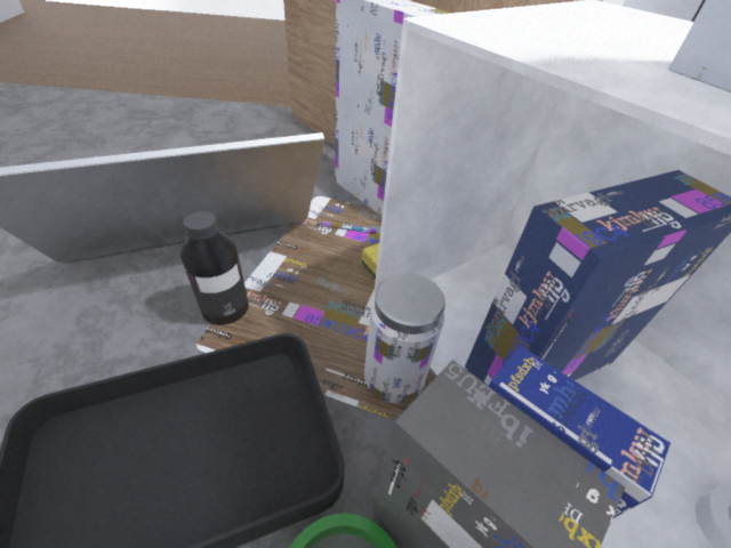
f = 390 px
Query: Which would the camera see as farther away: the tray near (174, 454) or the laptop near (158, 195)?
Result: The laptop
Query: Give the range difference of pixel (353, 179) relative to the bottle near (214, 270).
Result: 0.250 meters
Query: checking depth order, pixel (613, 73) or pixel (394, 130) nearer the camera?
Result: Pixel (613, 73)
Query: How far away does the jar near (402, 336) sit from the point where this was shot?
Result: 0.319 meters
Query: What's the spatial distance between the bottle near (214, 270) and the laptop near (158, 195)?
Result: 0.111 meters
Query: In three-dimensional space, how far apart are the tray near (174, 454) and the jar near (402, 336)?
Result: 0.231 meters
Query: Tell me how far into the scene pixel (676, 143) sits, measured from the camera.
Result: 0.364 meters
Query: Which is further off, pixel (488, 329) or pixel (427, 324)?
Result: Pixel (488, 329)
